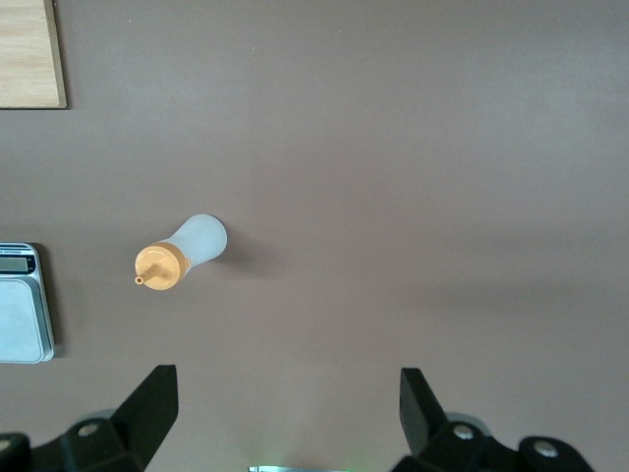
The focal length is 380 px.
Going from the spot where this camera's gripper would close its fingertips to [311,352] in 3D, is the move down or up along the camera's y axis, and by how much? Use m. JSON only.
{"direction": "down", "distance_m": 0.127}

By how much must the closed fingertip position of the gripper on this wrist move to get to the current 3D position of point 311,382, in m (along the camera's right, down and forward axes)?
(0.001, 0.181, 0.468)

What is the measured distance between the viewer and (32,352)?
609mm

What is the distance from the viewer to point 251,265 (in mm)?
590

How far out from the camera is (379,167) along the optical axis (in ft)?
1.78

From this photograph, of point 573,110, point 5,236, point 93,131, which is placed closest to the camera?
point 573,110

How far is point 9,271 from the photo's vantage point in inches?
23.43

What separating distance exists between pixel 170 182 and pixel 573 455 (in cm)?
56.8

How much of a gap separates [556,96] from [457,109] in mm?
132

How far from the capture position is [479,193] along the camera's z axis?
0.54m

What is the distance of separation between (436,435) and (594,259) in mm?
585

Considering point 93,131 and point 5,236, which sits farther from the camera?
point 5,236

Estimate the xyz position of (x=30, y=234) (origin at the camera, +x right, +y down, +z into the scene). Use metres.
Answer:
(-0.456, -0.005, 0.601)

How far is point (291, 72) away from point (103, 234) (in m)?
0.38

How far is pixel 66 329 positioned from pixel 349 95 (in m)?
0.60

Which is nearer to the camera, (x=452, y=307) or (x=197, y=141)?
(x=197, y=141)

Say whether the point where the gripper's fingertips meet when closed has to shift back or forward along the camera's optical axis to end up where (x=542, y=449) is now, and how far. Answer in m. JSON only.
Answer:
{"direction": "back", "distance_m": 0.069}

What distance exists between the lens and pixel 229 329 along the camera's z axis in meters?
0.62

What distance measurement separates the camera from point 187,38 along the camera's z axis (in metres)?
0.52

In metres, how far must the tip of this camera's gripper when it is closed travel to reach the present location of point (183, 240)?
0.34

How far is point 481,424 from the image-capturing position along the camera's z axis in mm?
631

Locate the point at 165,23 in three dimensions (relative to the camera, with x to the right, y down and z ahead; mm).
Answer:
(-207, -294, 516)

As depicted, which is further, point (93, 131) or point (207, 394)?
point (207, 394)

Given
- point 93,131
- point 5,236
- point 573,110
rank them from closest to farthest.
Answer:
1. point 573,110
2. point 93,131
3. point 5,236

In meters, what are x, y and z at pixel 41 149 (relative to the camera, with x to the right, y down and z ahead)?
(-0.415, -0.132, 0.567)

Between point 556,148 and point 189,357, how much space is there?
645 millimetres

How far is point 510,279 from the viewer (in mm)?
570
